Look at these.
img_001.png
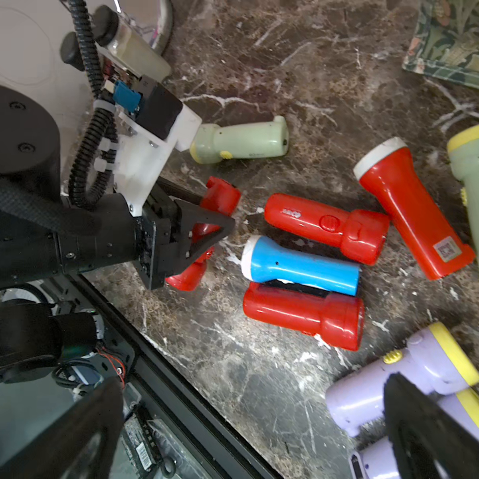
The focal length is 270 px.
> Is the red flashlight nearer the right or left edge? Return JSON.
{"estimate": "right"}
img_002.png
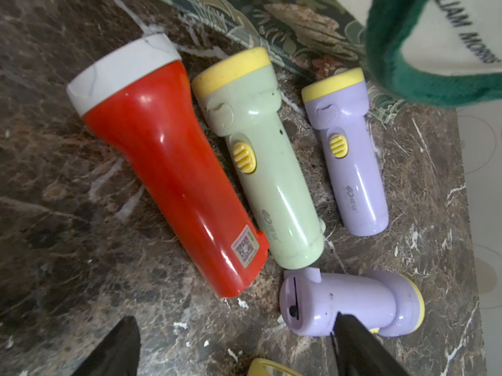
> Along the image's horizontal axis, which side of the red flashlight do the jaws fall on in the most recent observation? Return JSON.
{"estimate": "right"}
